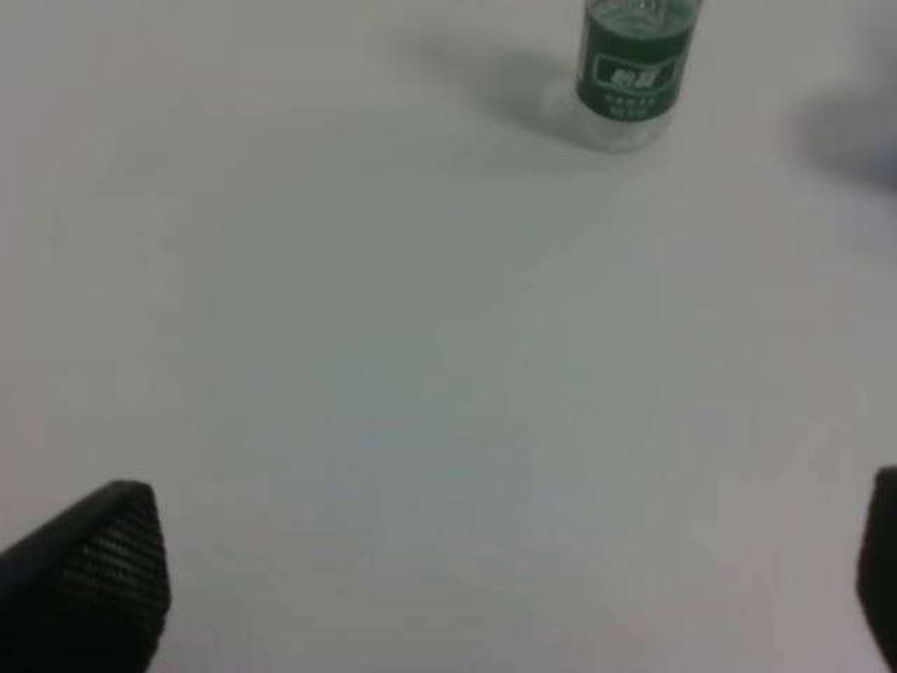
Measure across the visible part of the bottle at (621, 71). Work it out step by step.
Physical size ≈ 5.2 cm
Edge pixels: (579, 66), (681, 79)
Apparent size = √((681 − 579)² + (79 − 66)²) = 103 px
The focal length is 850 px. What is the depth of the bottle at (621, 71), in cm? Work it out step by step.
Distance from the camera = focal length × physical size ÷ apparent size = 850 × 5.2 ÷ 103 = 42.9 cm
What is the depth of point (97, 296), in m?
0.406
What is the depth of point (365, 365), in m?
0.384
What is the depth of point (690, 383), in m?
0.379
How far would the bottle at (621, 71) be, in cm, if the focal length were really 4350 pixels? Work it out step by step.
Distance from the camera = focal length × physical size ÷ apparent size = 4350 × 5.2 ÷ 103 = 219.6 cm
